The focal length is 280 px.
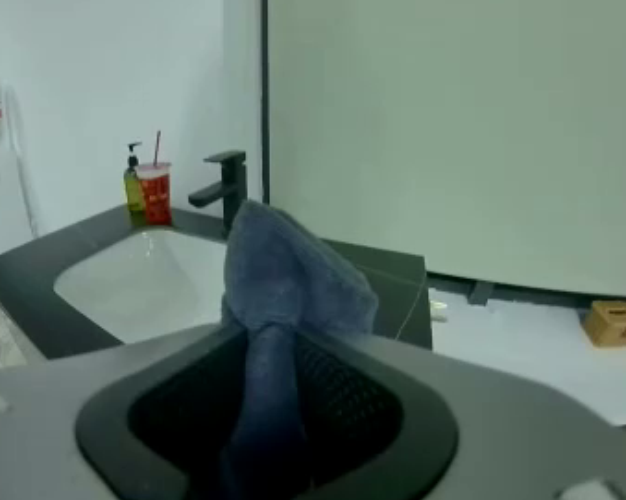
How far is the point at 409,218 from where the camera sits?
2.566ft

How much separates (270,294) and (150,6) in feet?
2.932

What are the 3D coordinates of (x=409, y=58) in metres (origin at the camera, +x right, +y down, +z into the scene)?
(0.255, -0.463, 0.572)

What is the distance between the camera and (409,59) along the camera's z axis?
57.5 cm

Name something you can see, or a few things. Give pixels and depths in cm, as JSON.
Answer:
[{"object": "blue cloth", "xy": [264, 331], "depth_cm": 10.5}]

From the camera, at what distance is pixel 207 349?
84mm

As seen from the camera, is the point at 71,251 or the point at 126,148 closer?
the point at 71,251

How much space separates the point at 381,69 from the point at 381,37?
0.082 meters

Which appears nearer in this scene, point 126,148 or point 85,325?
point 85,325

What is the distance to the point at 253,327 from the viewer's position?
0.105 m

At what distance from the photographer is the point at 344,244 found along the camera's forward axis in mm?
560

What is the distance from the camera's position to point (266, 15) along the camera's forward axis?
60.1 centimetres

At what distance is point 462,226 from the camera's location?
0.743m

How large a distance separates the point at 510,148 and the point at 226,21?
783 millimetres

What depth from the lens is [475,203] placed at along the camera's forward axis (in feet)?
2.307

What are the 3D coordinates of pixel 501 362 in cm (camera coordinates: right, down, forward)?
(52.6, 33.0, 71.1)

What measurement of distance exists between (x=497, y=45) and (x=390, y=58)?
271mm

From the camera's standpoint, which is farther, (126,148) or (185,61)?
(126,148)
